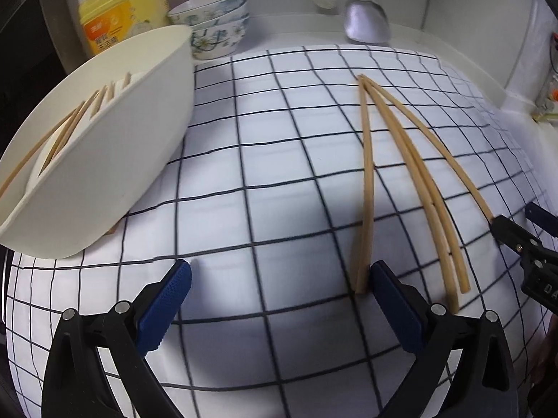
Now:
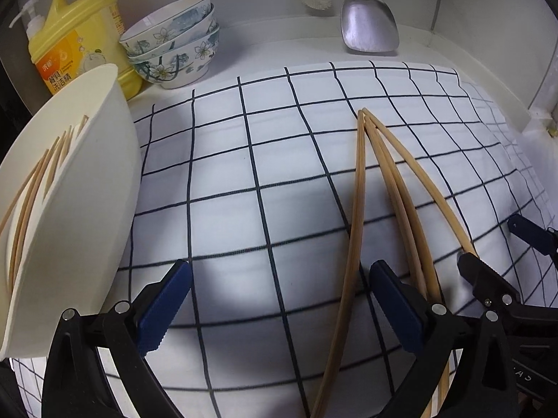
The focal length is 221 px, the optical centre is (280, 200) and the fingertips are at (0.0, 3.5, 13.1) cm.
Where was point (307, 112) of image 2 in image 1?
[320, 74]
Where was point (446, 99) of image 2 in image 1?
[427, 75]
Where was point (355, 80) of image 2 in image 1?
[355, 57]
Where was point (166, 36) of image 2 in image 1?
[213, 14]
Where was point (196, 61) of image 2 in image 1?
[232, 37]
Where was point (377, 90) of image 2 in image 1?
[372, 64]
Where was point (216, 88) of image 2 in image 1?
[249, 56]
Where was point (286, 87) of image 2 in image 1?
[304, 58]
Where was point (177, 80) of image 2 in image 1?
[213, 51]
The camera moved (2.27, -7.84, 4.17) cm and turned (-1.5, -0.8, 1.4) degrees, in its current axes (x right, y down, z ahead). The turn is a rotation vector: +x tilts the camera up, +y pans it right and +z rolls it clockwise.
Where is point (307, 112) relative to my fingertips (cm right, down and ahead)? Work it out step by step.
Match in image 1: (320, 74)
Lens distortion: too large to triangulate
Depth ≈ 17.7 cm
Right of the camera ≈ 2.3 cm
Down from the camera ≈ -7.4 cm
From the fingertips = (right, down, depth) − fingertips = (2.3, -7.4, 17.7) − (0.0, 3.5, 13.1) = (2.3, -10.9, 4.6) cm
Between the fingers? no
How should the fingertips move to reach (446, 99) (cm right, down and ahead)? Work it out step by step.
Match in image 1: (427, 75)
Lens distortion: too large to triangulate
Depth ≈ 18.5 cm
Right of the camera ≈ 19.6 cm
Down from the camera ≈ -11.9 cm
From the fingertips = (right, down, depth) − fingertips = (19.6, -11.9, 18.5) − (0.0, 3.5, 13.1) = (19.6, -15.4, 5.4) cm
Between the fingers? no
